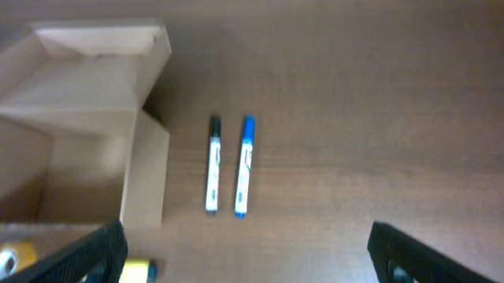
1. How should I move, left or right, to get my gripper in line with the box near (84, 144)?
Left.
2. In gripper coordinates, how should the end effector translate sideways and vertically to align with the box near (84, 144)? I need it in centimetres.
25.8 cm left, 9.7 cm down.
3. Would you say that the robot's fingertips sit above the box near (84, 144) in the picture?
No.
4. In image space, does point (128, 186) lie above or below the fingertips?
Above.
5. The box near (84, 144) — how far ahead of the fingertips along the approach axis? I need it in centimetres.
Approx. 28.2 cm.
